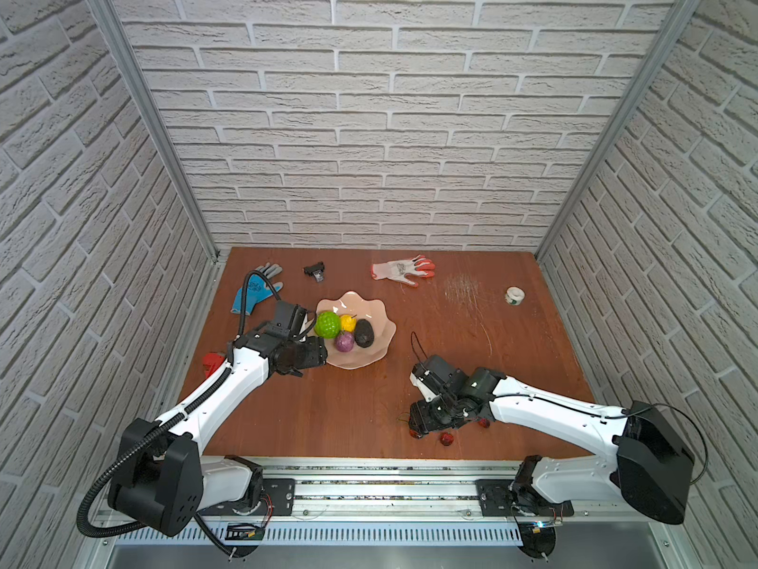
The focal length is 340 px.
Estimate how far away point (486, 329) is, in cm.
105.0
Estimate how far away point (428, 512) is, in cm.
75.5
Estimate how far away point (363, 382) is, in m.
0.935
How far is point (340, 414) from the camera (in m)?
0.876
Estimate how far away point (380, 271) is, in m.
1.190
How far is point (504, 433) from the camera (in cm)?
85.1
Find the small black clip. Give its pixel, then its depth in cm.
(317, 271), 116.5 cm
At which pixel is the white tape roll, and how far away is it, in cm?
(515, 296), 110.2 cm
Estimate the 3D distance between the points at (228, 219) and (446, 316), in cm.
79.8
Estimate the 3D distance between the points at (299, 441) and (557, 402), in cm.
58.4
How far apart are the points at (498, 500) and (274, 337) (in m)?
0.607
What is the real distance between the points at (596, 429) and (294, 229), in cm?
101.3
